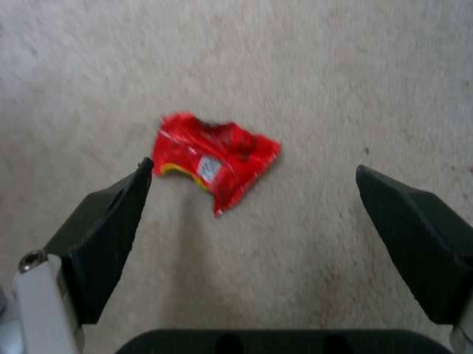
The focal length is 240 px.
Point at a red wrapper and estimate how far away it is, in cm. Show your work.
Location: (225, 158)
Opposite edges: (162, 121), (253, 183)
Size in pixels = √((253 − 162)² + (183 − 121)²) = 110 px
Real size ≈ 6.8 cm
Distance from the camera = focal length × real size ÷ size in pixels = 240 × 6.8 ÷ 110 = 14.8 cm
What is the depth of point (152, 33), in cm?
20.5
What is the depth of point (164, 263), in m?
0.148
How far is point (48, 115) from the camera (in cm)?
18.1
